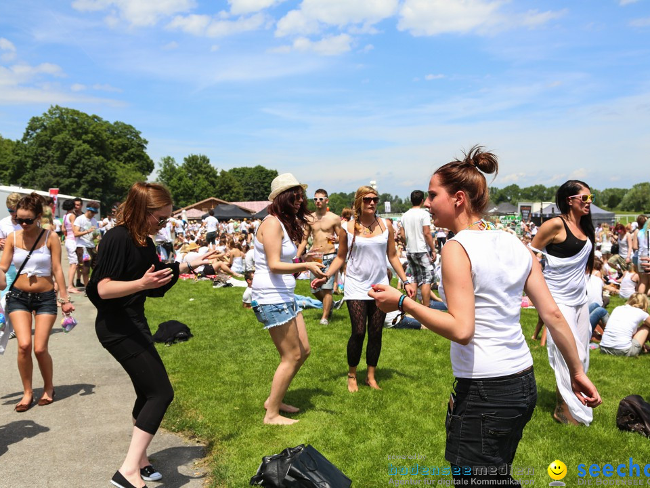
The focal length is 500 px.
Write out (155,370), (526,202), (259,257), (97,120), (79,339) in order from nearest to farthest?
(155,370), (259,257), (79,339), (526,202), (97,120)

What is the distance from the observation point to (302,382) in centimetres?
592

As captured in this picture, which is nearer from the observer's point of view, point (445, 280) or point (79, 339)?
point (445, 280)

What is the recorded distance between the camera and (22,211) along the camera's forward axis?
204 inches

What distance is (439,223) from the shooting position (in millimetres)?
2388

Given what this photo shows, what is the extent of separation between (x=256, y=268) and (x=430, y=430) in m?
2.13

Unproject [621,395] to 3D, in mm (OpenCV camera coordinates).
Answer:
(3303, 1684, 5525)

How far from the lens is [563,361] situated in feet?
14.7

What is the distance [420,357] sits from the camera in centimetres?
693

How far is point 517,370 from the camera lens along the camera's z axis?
2.21m

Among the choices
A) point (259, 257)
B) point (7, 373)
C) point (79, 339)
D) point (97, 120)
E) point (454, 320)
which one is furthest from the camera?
point (97, 120)

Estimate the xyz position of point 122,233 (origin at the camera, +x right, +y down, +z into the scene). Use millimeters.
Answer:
(-1334, -69, 3375)

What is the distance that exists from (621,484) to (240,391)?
12.2 feet

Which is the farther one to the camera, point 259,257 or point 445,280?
point 259,257

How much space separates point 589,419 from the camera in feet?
14.8

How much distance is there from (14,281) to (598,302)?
8.30 meters

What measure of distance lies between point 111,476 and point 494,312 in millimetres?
3265

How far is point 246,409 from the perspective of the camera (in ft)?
16.8

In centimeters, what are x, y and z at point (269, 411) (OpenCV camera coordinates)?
(-52, 156, 472)

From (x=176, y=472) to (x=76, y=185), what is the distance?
6491cm

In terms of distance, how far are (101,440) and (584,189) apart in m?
4.84

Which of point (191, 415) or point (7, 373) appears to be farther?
point (7, 373)

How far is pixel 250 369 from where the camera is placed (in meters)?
6.53
